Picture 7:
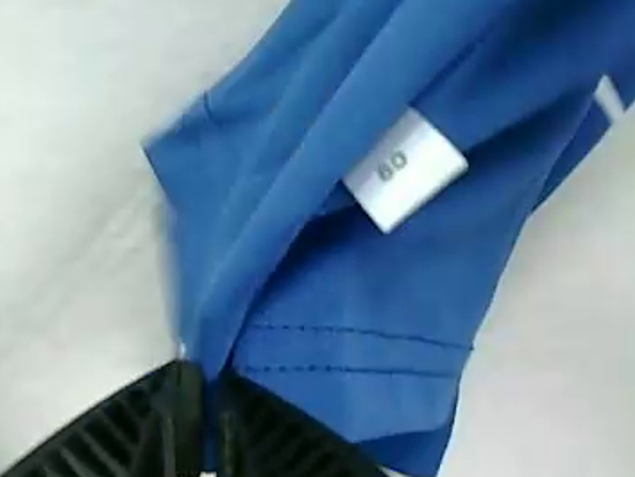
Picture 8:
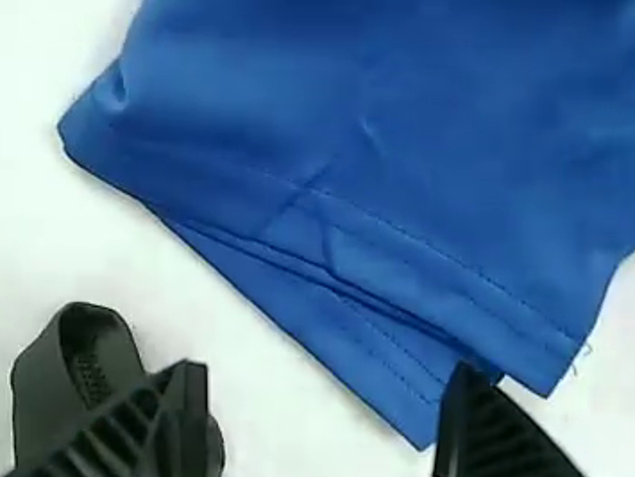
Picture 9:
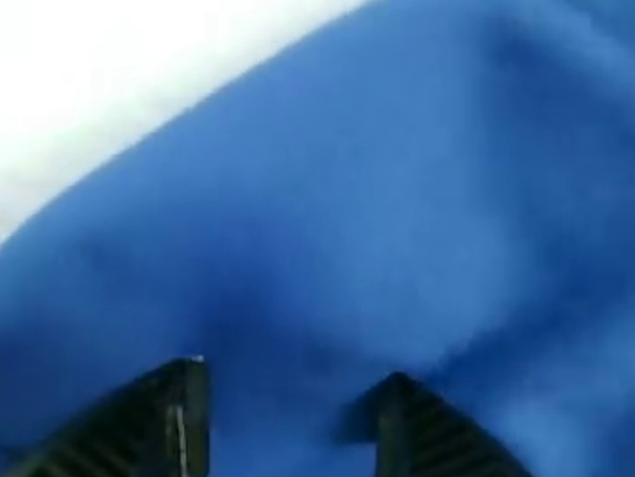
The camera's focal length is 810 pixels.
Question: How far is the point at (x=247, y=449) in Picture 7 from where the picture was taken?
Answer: Depth: 4.4 inches.

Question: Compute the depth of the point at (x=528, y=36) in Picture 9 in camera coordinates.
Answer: Somewhere near 4.8 inches.

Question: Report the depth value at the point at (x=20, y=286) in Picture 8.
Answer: 9.9 inches or so.

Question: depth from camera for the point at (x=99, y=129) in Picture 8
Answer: Estimated at 9.1 inches.

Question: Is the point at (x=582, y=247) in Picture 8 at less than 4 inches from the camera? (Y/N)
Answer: N

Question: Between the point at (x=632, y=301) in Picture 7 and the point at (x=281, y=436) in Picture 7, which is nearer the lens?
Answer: The point at (x=281, y=436) in Picture 7 is closest.

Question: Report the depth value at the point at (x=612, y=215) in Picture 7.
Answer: Roughly 8.6 inches.

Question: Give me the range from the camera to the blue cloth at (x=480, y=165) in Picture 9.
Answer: Approximately 5.0 inches.

